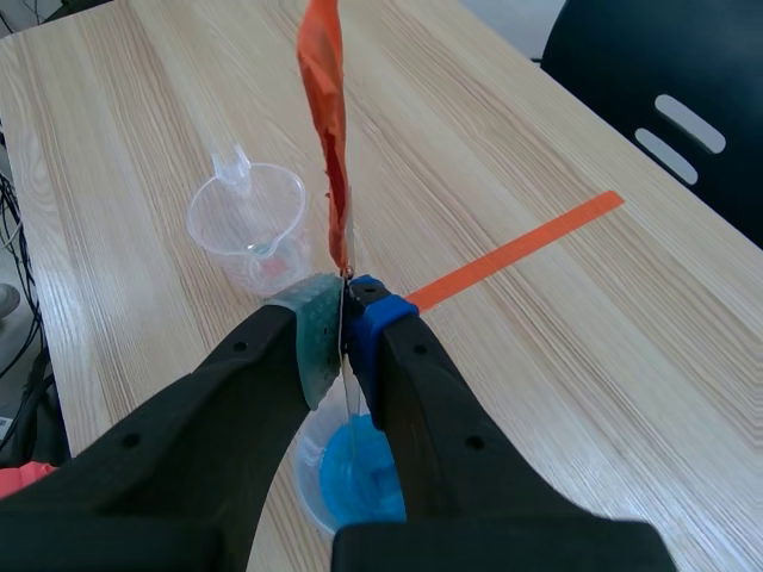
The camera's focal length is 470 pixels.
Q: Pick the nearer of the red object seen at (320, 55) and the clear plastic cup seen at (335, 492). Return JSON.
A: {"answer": "red object"}
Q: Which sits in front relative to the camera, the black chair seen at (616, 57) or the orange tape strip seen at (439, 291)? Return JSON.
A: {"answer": "orange tape strip"}
